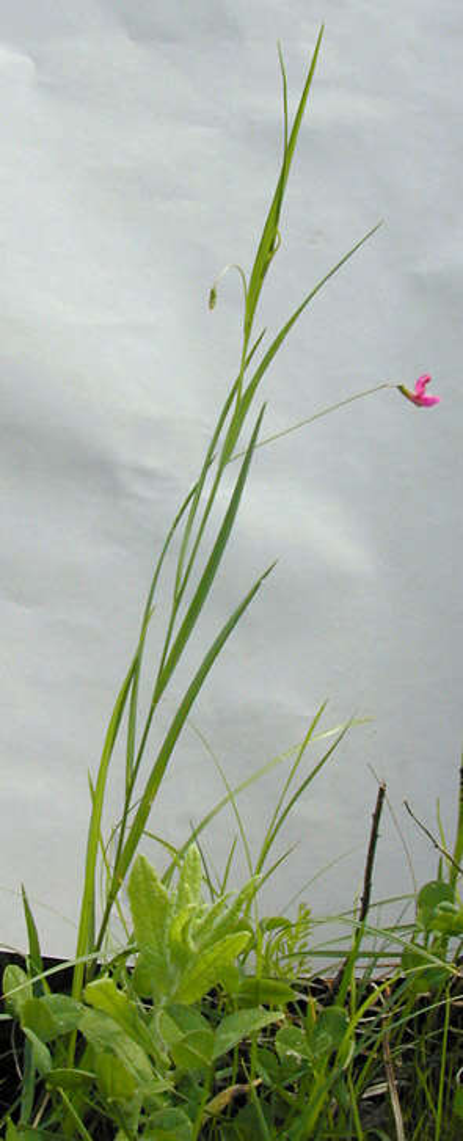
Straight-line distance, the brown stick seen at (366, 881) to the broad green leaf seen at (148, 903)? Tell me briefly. Estimated: 96 mm.
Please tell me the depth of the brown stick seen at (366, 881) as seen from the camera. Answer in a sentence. Its depth is about 763 mm.
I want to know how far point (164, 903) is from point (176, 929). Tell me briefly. 17 mm or so.
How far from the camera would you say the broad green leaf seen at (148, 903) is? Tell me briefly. About 717 mm.
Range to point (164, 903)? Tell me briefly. Depth: 718 mm.
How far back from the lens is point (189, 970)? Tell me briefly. Estimated at 700 mm.
